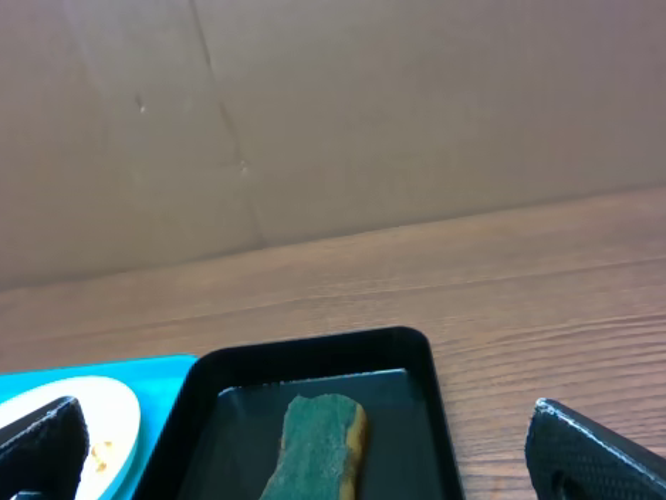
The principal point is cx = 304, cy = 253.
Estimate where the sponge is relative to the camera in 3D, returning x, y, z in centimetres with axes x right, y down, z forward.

1.4, 10.9, 30.0

